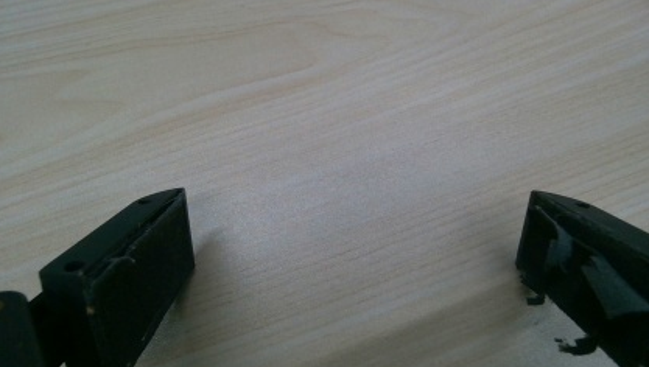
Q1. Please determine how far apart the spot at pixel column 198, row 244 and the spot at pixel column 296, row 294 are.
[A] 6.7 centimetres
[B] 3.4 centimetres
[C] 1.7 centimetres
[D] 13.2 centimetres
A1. [B] 3.4 centimetres

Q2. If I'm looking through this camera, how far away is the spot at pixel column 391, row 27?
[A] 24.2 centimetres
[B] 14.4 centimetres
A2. [B] 14.4 centimetres

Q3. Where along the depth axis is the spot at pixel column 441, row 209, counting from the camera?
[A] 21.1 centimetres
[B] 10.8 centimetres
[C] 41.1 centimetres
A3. [B] 10.8 centimetres

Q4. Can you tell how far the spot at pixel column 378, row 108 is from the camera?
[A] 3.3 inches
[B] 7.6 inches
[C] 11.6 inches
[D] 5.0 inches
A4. [D] 5.0 inches

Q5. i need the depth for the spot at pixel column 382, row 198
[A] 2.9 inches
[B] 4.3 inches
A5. [B] 4.3 inches

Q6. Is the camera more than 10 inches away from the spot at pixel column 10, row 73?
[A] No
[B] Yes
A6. [A] No

